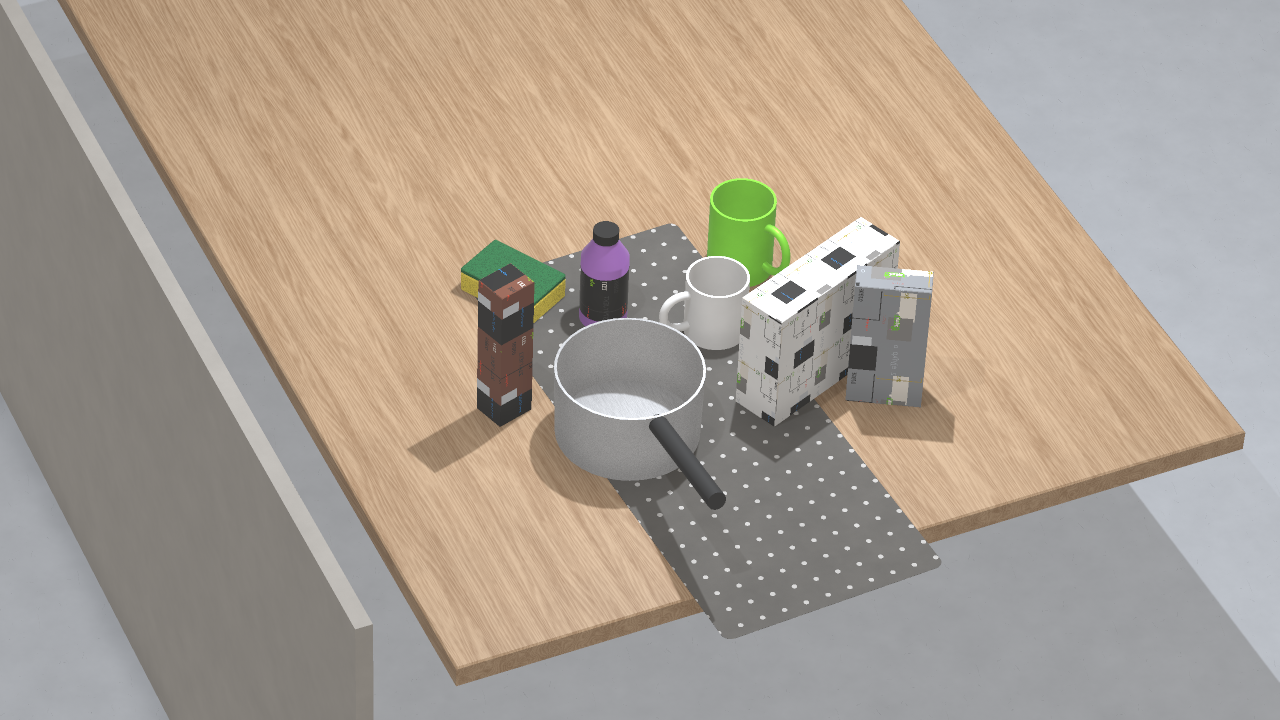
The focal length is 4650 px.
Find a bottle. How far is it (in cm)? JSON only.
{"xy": [604, 276], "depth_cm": 532.2}
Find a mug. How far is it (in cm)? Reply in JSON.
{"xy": [711, 302], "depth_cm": 531.4}
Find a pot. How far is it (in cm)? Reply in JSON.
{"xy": [632, 403], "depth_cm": 528.4}
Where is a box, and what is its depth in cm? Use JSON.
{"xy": [805, 322], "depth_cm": 520.2}
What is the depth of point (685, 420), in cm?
516.9
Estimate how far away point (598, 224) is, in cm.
531.8
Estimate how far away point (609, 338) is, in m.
5.267
